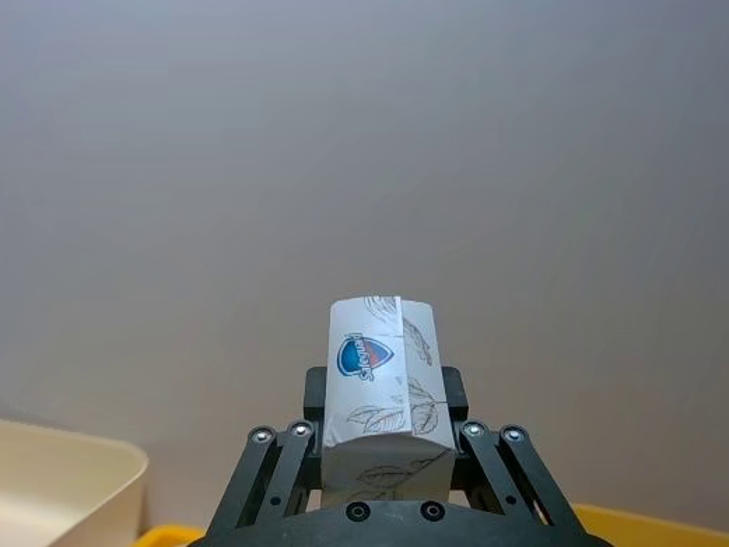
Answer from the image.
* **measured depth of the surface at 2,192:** 507 mm
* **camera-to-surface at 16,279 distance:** 512 mm
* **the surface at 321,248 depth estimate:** 429 mm
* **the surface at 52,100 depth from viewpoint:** 484 mm
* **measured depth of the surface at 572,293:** 385 mm
